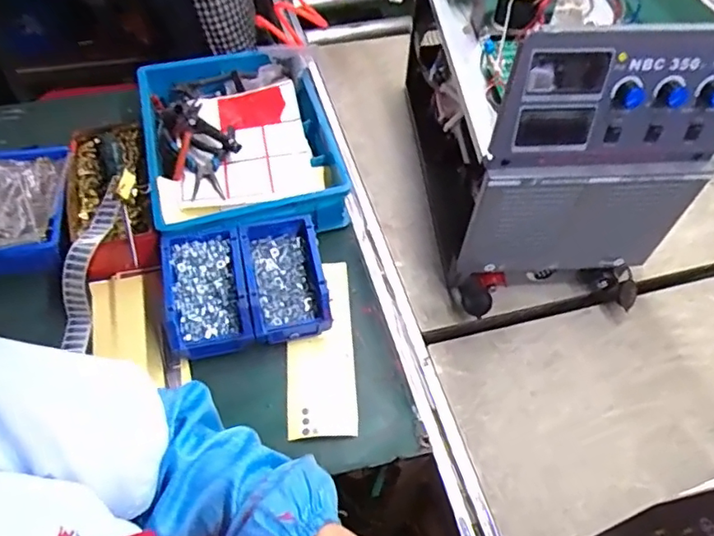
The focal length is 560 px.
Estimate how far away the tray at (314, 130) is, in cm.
87.2
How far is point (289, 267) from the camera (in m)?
0.724
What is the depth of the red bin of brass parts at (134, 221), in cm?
82.1
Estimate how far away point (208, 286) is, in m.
0.704
